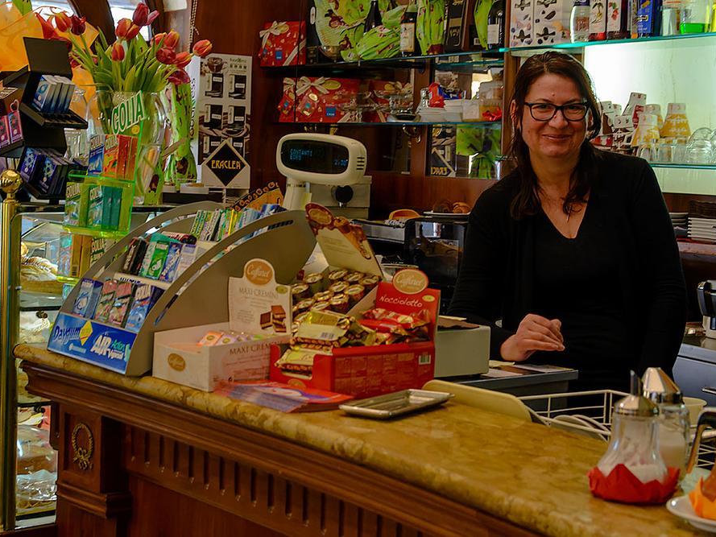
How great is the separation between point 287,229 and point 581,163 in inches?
35.6

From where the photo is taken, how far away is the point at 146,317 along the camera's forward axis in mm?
1873

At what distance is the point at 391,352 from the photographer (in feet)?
5.70

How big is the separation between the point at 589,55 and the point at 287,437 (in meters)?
3.41

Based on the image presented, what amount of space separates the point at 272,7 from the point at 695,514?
5358mm

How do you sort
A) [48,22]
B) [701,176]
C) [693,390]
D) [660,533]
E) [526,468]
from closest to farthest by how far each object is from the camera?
[660,533] < [526,468] < [48,22] < [693,390] < [701,176]

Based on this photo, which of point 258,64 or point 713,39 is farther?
point 258,64

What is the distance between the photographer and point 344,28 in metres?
5.71

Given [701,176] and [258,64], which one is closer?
[701,176]

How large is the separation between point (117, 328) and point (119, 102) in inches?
39.9

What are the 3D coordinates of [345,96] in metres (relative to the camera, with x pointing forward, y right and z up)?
(5.79, -0.07, 0.97)

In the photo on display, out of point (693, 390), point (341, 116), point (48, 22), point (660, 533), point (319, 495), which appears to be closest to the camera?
point (660, 533)

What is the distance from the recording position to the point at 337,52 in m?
5.74

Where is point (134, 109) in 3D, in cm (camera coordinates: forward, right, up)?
(261, -57, 40)

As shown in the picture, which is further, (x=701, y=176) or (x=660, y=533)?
(x=701, y=176)

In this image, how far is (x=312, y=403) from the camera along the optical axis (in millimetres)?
1622

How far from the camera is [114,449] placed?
81.8 inches

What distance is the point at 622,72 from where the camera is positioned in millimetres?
4500

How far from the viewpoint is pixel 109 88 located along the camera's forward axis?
9.27 feet

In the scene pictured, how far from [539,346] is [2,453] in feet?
4.19

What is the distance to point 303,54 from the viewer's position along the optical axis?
5901 millimetres

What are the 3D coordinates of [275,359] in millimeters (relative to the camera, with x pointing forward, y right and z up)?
(1804, -145, -159)

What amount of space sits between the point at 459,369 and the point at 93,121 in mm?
1418
